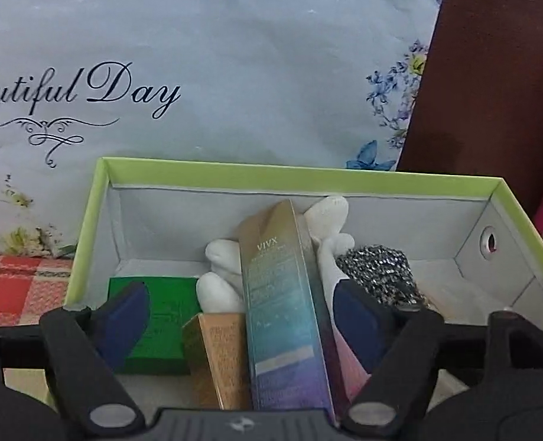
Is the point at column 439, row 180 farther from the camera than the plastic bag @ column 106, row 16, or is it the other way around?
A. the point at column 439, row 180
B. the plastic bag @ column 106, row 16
A

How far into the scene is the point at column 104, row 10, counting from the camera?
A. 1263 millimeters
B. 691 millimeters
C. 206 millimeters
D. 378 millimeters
C

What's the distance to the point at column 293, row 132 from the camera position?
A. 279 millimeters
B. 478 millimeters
A

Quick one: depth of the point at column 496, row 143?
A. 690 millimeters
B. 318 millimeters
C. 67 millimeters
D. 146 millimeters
B

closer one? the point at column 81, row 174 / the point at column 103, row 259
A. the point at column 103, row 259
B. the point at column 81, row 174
A

